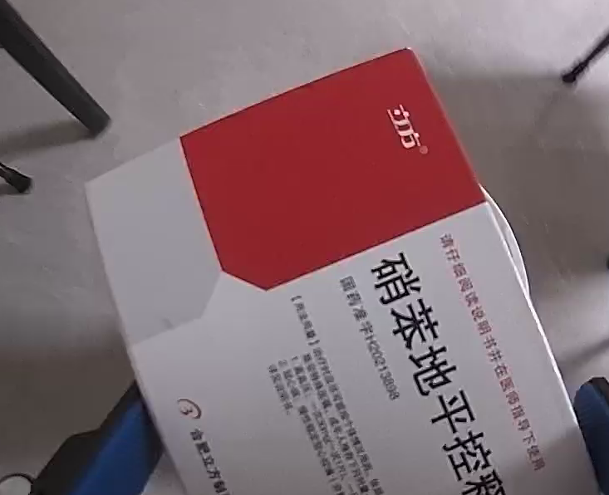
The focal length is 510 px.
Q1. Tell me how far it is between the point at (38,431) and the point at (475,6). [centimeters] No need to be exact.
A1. 127 centimeters or so.

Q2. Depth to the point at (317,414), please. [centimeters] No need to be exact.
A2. Roughly 8 centimeters from the viewpoint.

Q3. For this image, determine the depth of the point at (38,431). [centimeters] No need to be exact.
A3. That's 82 centimeters.

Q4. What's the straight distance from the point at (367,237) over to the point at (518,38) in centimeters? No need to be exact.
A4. I'd say 112 centimeters.

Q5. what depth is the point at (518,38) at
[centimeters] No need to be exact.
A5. About 100 centimeters from the camera.

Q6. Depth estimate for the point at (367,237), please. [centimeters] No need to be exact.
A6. Maybe 9 centimeters.

